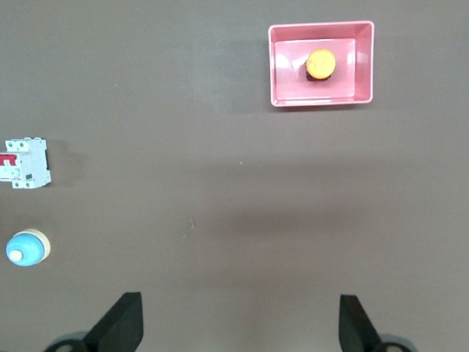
Operator: whats closer to the camera the pink box or the yellow button
Robot: yellow button
Operator: Planning a pinch grasp on the yellow button: how wide is it (centimetres)? Leave out the unit.
Robot: 3.9
